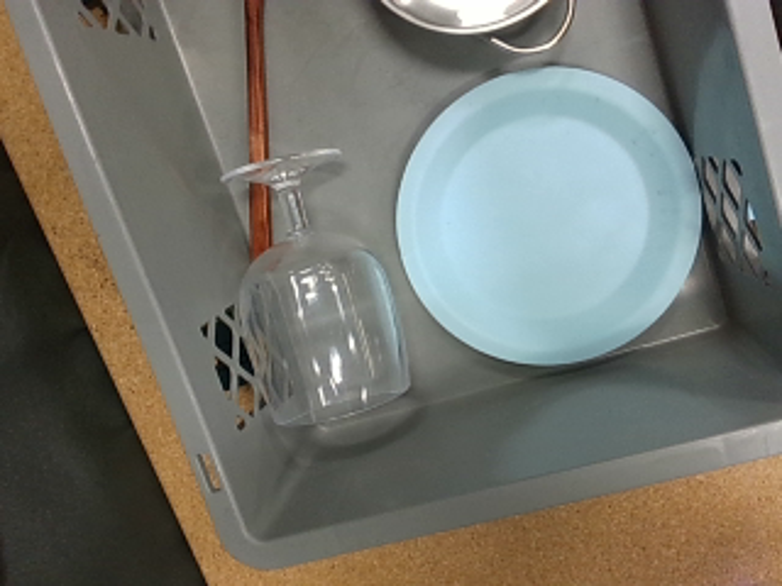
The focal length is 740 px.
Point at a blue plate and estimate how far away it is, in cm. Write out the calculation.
Pixel: (551, 206)
Opposite edges: (399, 241), (698, 192)
Size in pixels = √((698 - 399)² + (241 - 192)²) = 303 px
Real size ≈ 16.3 cm
Depth = focal length · real size / size in pixels = 740 · 16.3 / 303 = 39.8 cm
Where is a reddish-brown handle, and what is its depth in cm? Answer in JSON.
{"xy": [252, 30], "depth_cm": 41.9}
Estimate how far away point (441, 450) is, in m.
0.398
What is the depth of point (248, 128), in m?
0.438
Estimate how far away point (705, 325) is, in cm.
42.7
